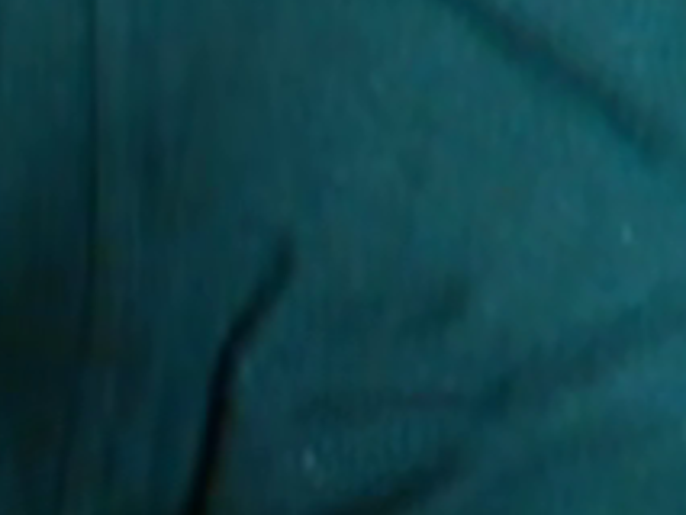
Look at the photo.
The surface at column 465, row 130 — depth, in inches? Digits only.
6.3
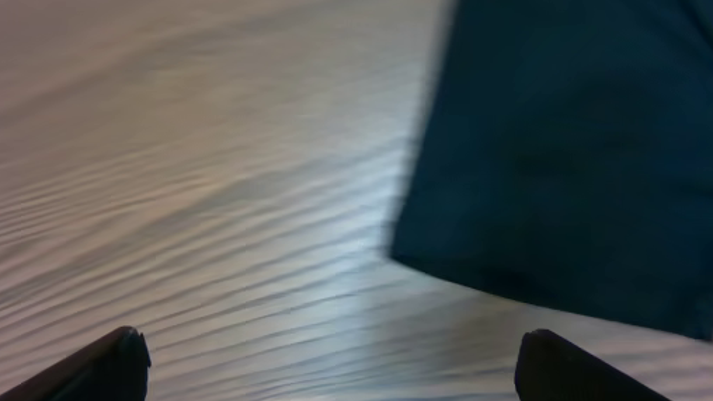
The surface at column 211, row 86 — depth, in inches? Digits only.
10.4
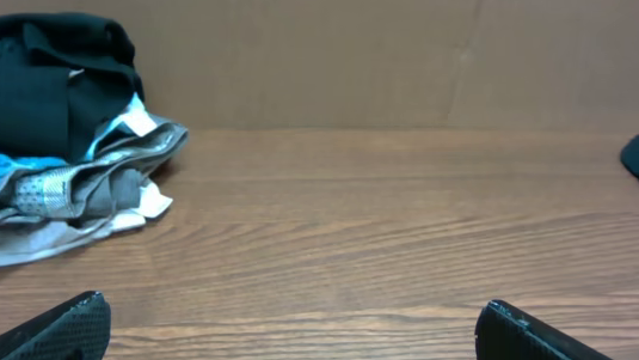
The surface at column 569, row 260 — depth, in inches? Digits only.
15.9
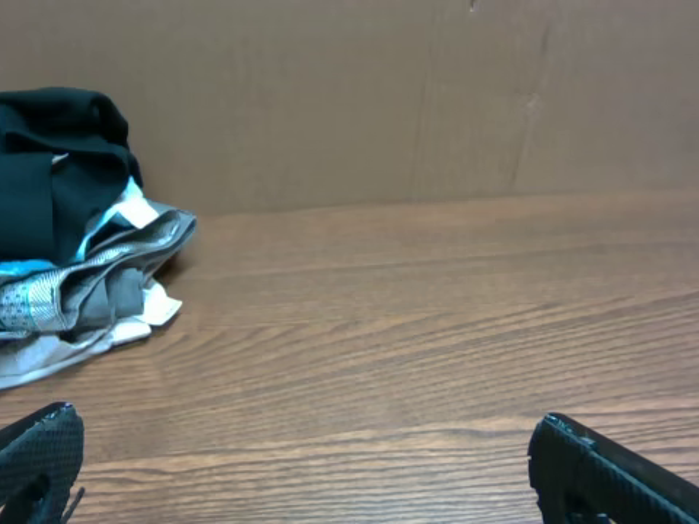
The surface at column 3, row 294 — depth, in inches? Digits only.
11.7
